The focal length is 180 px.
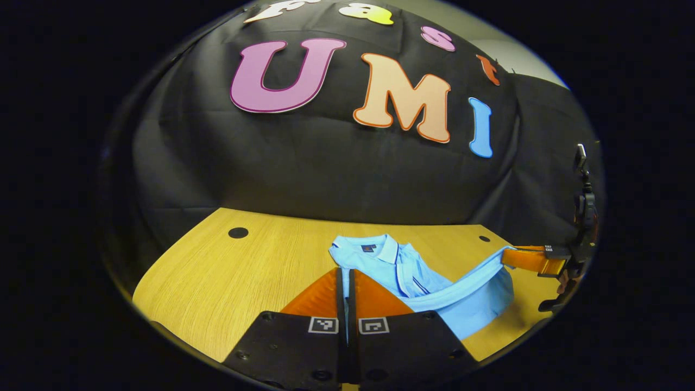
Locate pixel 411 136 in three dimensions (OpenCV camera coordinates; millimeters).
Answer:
(183, -205, 441)

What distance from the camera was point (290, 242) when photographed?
395 mm

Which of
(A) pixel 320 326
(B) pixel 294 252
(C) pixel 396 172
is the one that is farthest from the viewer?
(C) pixel 396 172

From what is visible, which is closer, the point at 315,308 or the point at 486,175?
the point at 315,308

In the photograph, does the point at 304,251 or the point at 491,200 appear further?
the point at 491,200

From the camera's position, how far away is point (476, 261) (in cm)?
37.8

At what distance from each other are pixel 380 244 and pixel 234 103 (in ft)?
1.942

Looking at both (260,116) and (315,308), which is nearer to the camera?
(315,308)

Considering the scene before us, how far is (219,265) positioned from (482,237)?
2.792 feet

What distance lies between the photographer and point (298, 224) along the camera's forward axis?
0.492 metres

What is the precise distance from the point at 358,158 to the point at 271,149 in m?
0.233

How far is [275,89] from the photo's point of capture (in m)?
0.337

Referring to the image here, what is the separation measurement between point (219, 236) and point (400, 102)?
2.049 ft

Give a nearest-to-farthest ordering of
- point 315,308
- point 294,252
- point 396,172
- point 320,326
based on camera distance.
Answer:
point 320,326, point 315,308, point 294,252, point 396,172

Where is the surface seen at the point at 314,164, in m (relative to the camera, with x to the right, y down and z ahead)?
(-0.087, -0.107, 0.444)

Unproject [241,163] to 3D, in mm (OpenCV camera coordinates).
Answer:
(-294, -116, 409)

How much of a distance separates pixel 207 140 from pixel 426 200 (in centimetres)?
72.2

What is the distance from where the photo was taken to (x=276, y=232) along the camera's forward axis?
42.3cm

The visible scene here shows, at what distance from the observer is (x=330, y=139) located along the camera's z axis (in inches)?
16.61

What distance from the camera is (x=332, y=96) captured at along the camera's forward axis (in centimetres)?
37.3

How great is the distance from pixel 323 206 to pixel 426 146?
14.47 inches

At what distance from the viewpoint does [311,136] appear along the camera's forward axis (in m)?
0.410

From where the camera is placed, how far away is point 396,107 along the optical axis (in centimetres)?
40.2
